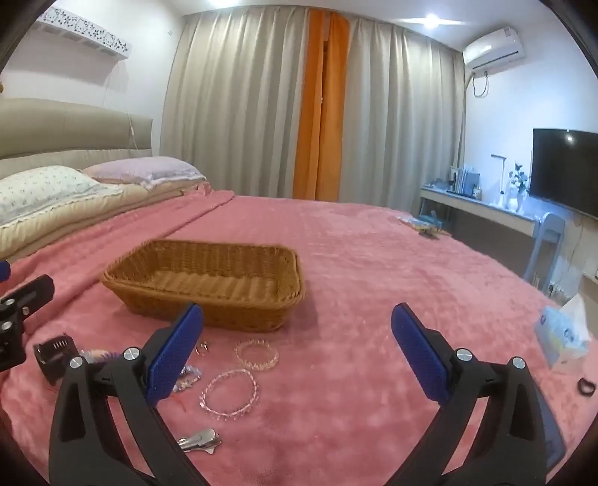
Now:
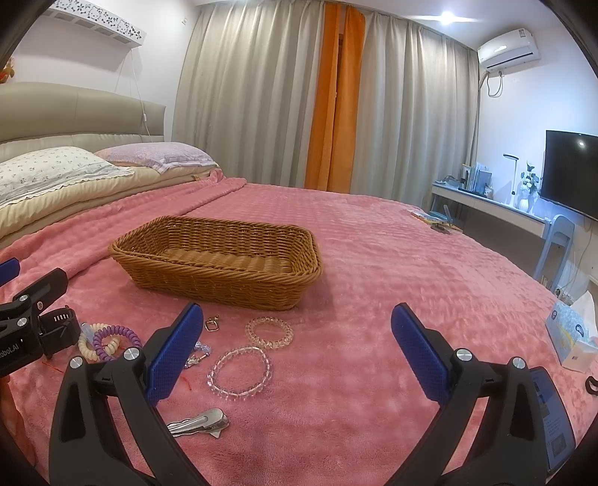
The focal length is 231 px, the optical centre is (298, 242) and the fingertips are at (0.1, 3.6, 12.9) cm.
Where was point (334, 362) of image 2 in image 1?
[318, 381]
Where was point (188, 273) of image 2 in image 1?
[177, 299]
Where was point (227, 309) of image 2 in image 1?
[216, 332]
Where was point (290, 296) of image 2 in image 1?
[276, 318]
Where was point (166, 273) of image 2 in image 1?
[156, 299]
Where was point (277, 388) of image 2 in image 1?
[264, 408]
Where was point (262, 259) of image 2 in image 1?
[249, 280]
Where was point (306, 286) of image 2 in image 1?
[291, 308]
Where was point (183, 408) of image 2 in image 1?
[179, 429]
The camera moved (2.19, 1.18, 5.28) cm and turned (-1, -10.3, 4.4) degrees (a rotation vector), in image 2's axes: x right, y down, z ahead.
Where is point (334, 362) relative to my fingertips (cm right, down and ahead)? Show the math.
Match in image 1: (318, 381)
Lens distortion: too large to triangulate
Depth by eye ≈ 19.7 cm
Right of the camera ≈ 3.5 cm
Down from the camera ≈ 11.5 cm
Offset = (right, down, depth) − fingertips = (3.5, 11.5, 19.7) − (0.1, 3.6, 12.9) = (3.4, 7.9, 6.8) cm
Between the fingers? no
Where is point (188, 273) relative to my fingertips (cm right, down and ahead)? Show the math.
Match in image 1: (177, 299)
Lens distortion: too large to triangulate
Depth by eye ≈ 22.5 cm
Right of the camera ≈ -11.7 cm
Down from the camera ≈ 3.2 cm
Offset = (right, down, depth) − fingertips = (-11.7, 3.2, 22.5) − (0.1, 3.6, 12.9) = (-11.8, -0.4, 9.6) cm
Between the fingers? no
